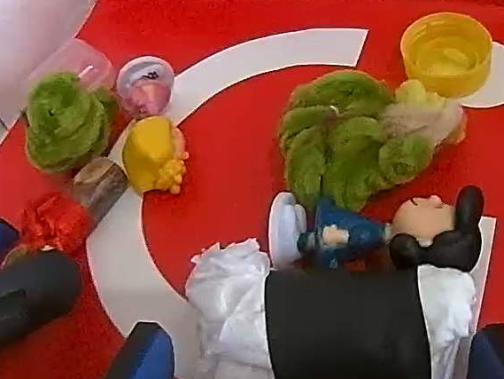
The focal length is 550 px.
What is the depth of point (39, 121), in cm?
15.9
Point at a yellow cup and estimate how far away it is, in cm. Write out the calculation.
Pixel: (446, 49)
Edges: (402, 55), (491, 55)
Span in the image = 491 - 402 = 89 px
True span ≈ 2.9 cm
Depth = focal length * true span / span in the image = 550 * 2.9 / 89 = 17.9 cm
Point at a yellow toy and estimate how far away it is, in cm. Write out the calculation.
Pixel: (156, 153)
Edges: (154, 189), (156, 116)
Span in the image = sqrt((156 - 154)^2 + (189 - 116)^2) = 73 px
True span ≈ 2.2 cm
Depth = focal length * true span / span in the image = 550 * 2.2 / 73 = 16.6 cm
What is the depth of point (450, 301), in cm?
10.8
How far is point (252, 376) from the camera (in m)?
0.11
